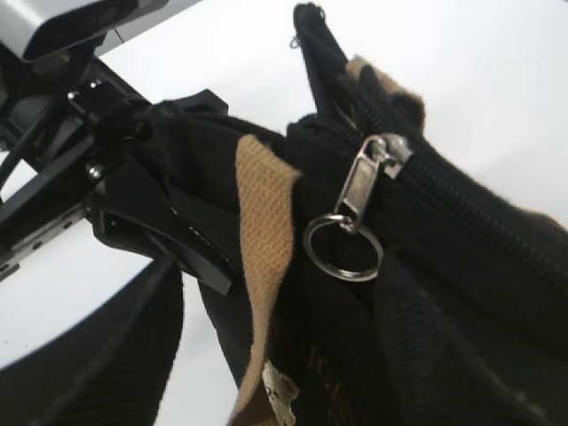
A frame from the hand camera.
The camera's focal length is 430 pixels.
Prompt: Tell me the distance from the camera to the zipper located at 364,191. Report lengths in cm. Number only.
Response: 10.7

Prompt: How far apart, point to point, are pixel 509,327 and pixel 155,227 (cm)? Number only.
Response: 14.7

